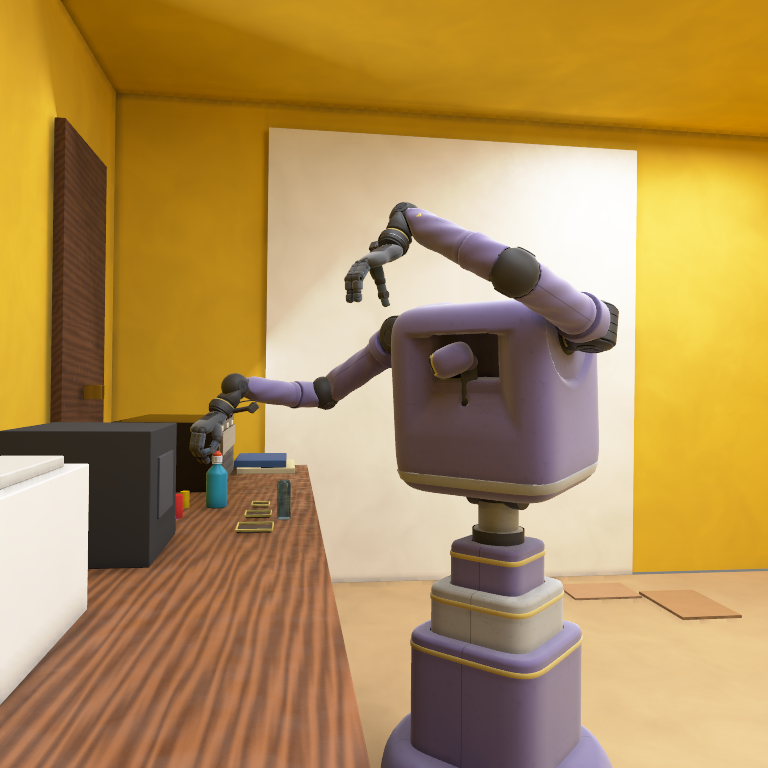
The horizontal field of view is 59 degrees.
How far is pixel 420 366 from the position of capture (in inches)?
63.33

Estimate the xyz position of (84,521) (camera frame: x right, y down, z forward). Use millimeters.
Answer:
(-401, 184, 910)

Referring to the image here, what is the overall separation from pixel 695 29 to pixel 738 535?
2801 millimetres

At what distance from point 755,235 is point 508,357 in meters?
3.381

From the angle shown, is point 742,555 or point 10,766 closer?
point 10,766

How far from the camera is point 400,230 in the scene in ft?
4.549

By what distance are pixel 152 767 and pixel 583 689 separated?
221.1 centimetres

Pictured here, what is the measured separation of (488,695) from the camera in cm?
151.0

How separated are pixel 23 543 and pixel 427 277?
320.4 centimetres

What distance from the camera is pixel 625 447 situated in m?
3.912

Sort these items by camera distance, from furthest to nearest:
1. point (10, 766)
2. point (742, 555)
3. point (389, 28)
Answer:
point (742, 555), point (389, 28), point (10, 766)

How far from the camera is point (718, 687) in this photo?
2.445m

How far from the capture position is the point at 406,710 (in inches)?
88.30

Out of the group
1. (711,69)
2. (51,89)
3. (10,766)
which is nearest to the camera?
(10,766)

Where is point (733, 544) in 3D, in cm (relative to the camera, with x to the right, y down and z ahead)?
(208.9, 95.9, 405.8)

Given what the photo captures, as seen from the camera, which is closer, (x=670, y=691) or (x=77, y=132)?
(x=670, y=691)

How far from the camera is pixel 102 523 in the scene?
113.2 centimetres

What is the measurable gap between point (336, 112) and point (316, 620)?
337.0cm

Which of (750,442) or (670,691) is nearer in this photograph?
(670,691)

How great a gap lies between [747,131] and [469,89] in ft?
5.854

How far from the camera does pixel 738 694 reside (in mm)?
2391

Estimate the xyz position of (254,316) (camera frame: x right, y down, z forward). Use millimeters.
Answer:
(-701, -365, 3675)

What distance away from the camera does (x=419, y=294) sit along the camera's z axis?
374.8 centimetres
